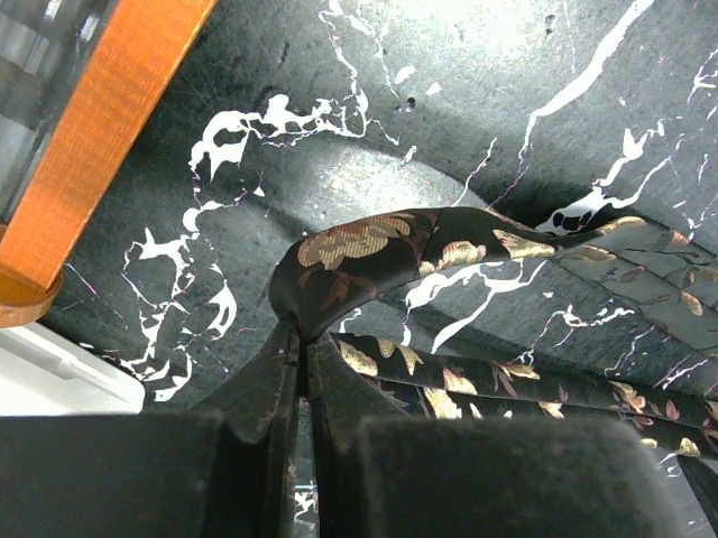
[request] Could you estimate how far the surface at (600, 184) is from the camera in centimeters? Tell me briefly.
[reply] Around 20.0 centimeters.
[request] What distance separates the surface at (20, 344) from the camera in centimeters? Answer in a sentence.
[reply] It's roughly 18.0 centimeters from the lens.
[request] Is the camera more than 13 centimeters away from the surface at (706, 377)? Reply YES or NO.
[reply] YES.
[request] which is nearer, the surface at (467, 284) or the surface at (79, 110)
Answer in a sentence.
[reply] The closer one is the surface at (79, 110).
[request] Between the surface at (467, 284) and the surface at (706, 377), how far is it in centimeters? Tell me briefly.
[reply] Around 16.0 centimeters, point to point.
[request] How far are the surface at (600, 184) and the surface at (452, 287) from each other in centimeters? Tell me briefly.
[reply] About 7.0 centimeters apart.
